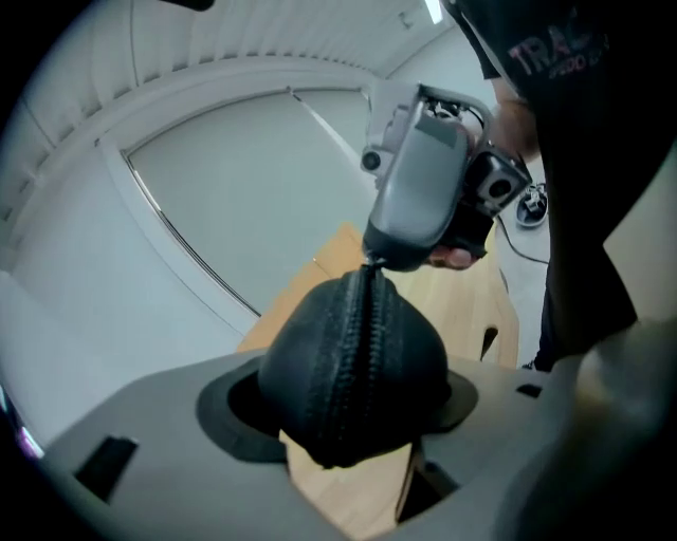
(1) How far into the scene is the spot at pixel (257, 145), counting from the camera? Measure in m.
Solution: approx. 0.983 m
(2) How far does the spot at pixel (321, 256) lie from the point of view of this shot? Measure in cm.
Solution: approx. 89.4 cm
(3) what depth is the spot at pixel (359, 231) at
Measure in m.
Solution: approx. 1.073 m
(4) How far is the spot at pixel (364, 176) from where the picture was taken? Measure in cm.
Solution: approx. 156.2 cm
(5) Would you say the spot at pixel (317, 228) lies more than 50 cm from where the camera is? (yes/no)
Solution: yes
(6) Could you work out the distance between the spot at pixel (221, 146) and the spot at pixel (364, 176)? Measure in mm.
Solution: approx. 1343 mm
